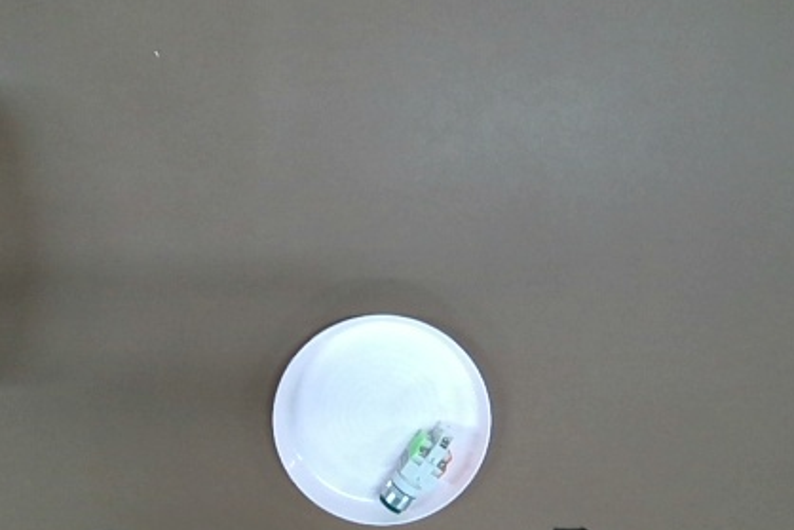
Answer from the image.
(1) will need to grip the white plate, how wide is it
Solution: 18.4 cm.
